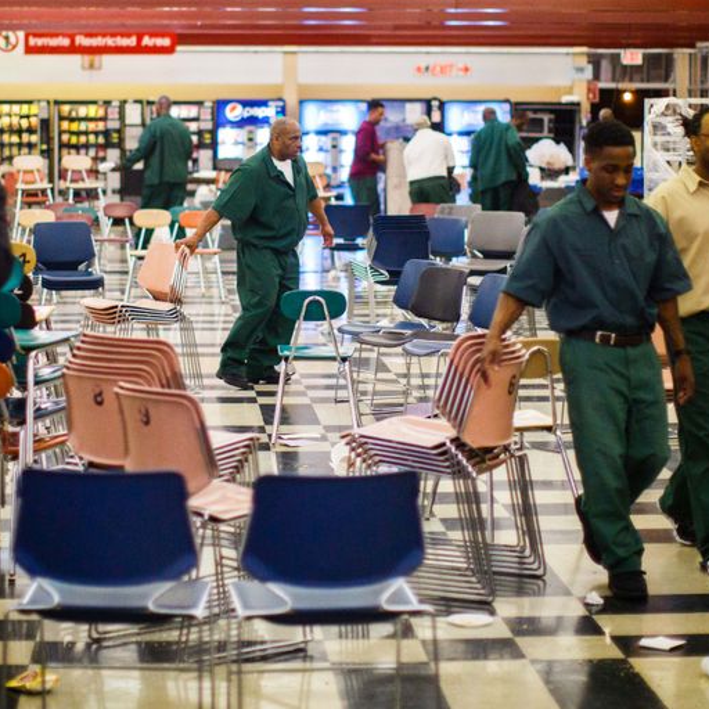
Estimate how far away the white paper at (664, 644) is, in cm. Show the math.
Edges: (638, 641), (684, 645)
Physical size ≈ 14.5 cm
Size in pixels = sqrt((684 - 638)^2 + (645 - 641)^2) = 46 px
Focal length ≈ 1520 px
Depth = focal length * physical size / size in pixels = 1520 * 14.5 / 46 = 479.1 cm
